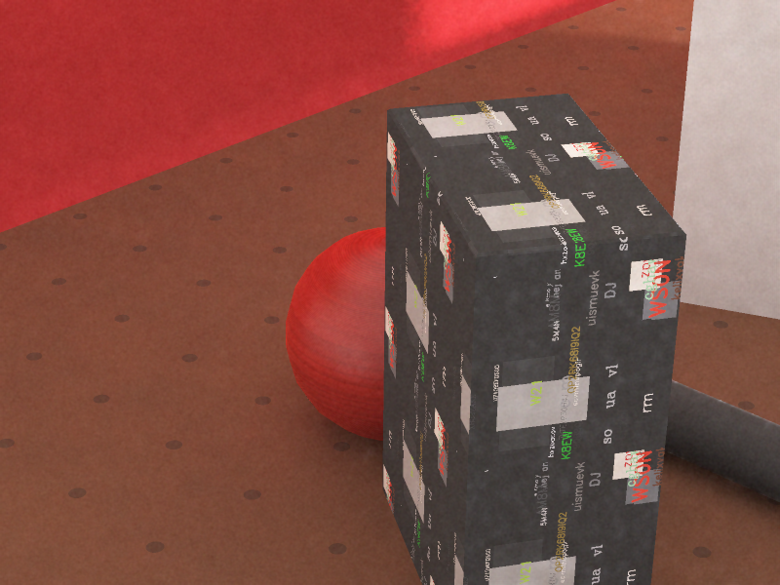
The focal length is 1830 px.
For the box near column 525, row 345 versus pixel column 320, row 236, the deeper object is pixel column 320, row 236.
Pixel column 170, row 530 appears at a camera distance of 62.7 cm.
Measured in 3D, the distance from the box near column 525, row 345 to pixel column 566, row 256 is 2.9 cm.
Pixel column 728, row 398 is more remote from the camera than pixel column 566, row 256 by 20.6 cm.
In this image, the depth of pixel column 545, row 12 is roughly 114.6 cm.
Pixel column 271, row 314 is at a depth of 75.8 cm.
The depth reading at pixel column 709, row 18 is 70.9 cm.
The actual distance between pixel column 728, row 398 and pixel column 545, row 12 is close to 49.2 cm.
